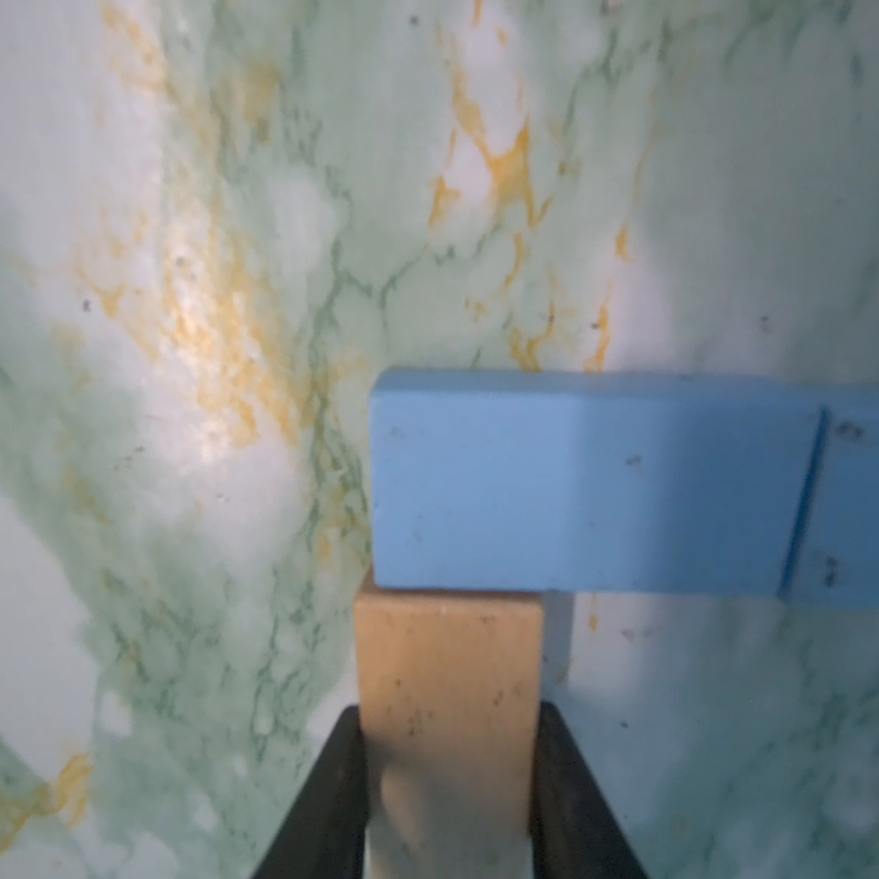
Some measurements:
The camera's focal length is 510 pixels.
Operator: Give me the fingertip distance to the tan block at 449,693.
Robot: roughly 1.9 centimetres
